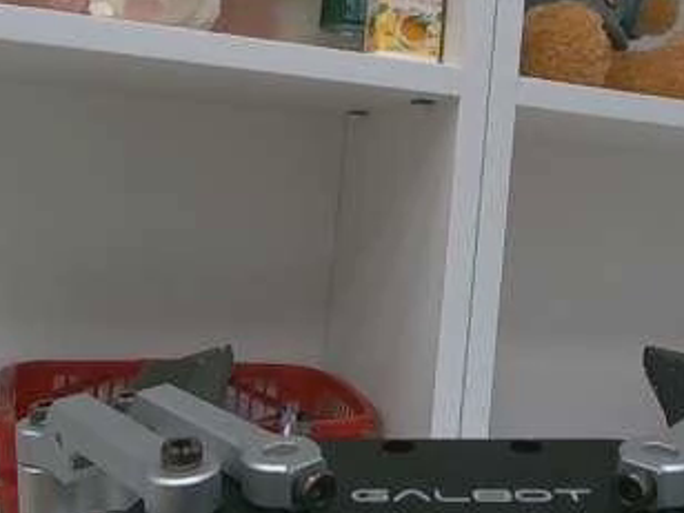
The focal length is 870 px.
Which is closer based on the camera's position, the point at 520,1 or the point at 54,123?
the point at 520,1

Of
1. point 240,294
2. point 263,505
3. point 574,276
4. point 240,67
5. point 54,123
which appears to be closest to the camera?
point 263,505

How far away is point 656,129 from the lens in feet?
1.945

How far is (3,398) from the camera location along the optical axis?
60.3 centimetres

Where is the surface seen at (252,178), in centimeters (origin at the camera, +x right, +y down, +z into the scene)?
(-7.4, -6.5, 72.2)

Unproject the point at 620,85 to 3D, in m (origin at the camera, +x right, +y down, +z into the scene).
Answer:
(0.211, -0.129, 0.638)

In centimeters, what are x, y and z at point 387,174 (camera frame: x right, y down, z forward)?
(3.3, -6.0, 63.2)

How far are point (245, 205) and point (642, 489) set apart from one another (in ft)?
2.027

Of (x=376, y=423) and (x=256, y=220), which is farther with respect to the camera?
(x=256, y=220)

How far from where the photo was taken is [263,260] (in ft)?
2.405

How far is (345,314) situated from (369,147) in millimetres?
135

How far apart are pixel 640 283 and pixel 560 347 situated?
0.344 feet

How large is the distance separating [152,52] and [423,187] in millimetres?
195

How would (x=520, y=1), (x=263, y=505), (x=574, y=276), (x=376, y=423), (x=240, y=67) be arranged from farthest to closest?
(x=574, y=276) → (x=376, y=423) → (x=520, y=1) → (x=240, y=67) → (x=263, y=505)

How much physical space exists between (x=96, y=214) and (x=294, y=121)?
0.572 feet

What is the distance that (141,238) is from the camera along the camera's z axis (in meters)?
0.703

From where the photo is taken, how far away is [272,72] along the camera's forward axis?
0.481 meters

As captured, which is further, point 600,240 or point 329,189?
point 600,240

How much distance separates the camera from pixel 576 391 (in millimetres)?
833

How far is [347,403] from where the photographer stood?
0.661m

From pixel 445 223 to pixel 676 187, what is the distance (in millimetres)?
415

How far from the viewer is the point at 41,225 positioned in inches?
26.78

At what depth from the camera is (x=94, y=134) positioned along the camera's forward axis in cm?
68.3
